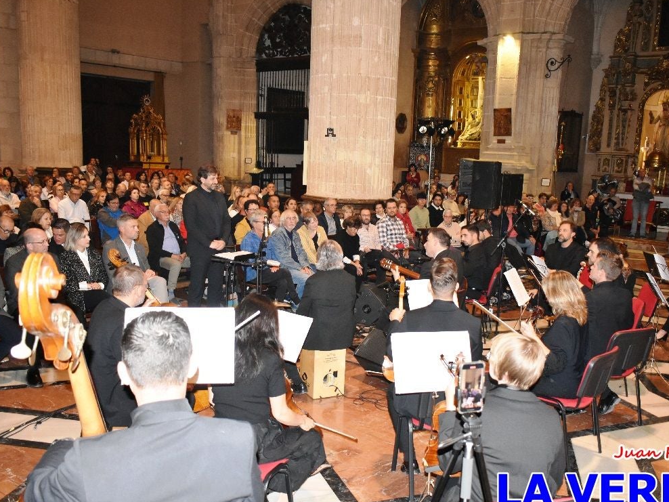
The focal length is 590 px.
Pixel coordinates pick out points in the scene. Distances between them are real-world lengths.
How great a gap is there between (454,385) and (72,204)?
29.1ft

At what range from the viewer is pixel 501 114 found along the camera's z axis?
14.6m

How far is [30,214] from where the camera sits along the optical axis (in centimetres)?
951

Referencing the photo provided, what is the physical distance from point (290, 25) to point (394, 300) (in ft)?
45.3

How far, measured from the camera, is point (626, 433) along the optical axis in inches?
180

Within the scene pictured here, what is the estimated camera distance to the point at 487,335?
22.5 ft

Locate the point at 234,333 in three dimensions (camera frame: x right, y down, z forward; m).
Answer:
(-0.50, 0.41, 2.97)

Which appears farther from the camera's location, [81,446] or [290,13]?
[290,13]

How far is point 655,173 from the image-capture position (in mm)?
16975

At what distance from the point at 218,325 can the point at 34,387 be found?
10.2ft

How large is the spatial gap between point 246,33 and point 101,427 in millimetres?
18352

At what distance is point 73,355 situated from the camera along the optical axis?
1.89 m

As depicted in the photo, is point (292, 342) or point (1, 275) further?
point (1, 275)

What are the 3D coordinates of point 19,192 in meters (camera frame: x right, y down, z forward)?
(-6.60, -1.22, 12.52)

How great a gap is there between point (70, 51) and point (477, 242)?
1296cm

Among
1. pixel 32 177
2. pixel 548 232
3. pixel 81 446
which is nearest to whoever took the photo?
pixel 81 446

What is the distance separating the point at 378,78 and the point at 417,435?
233 inches

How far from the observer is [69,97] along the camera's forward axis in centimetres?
1556

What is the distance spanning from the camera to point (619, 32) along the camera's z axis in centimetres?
1765

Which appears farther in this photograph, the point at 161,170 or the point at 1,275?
the point at 161,170

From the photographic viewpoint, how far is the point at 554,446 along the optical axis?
7.65 feet

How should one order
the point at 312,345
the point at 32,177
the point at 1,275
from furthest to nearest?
the point at 32,177 → the point at 1,275 → the point at 312,345

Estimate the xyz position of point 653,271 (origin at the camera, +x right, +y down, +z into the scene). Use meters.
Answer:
(4.55, 0.29, 8.37)
